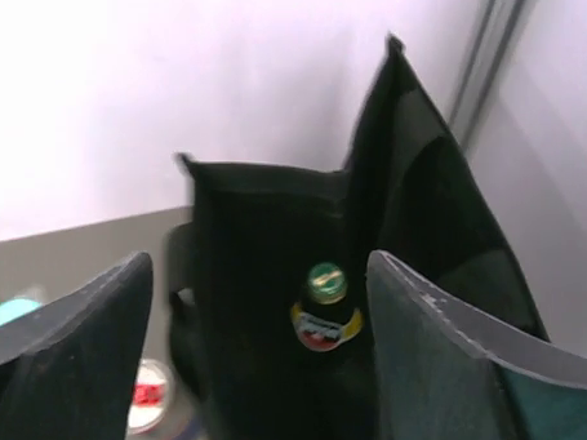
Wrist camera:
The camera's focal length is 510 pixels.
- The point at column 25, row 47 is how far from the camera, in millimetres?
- 368 millimetres
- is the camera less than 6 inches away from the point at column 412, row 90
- no
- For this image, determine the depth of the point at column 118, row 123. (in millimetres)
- 460 millimetres
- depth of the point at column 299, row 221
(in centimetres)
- 33.3 centimetres
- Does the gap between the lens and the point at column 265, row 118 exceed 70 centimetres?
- no
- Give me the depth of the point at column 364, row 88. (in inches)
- 19.1 inches
